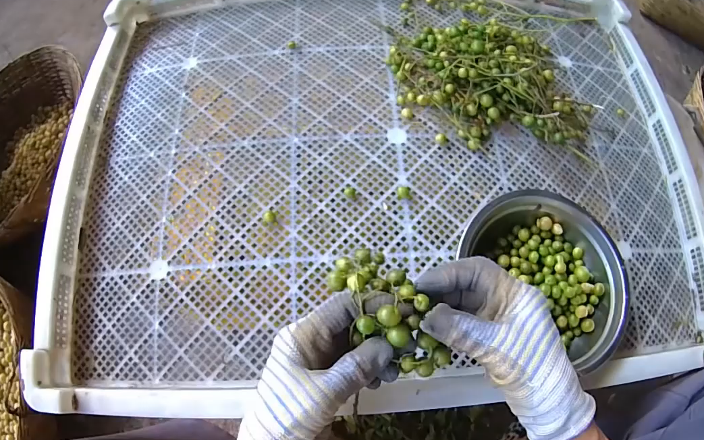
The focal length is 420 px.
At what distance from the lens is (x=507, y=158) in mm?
468

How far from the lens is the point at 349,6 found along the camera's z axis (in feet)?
1.83

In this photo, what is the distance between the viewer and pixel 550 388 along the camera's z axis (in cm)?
23.4

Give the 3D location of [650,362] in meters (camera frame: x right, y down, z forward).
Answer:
(0.318, 0.133, 0.337)

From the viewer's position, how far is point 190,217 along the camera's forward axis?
0.43 meters

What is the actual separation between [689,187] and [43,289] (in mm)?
794

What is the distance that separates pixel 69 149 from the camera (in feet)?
1.40

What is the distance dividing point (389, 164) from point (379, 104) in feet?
0.29

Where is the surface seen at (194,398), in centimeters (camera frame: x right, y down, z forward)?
(-13.7, 14.8, 31.4)

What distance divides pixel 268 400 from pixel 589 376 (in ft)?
0.94

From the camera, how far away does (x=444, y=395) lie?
0.32 meters

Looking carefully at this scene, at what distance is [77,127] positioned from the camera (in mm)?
438

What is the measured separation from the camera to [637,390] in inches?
25.26

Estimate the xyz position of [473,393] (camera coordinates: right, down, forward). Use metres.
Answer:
(0.106, 0.147, 0.324)

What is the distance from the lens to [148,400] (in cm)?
31.4
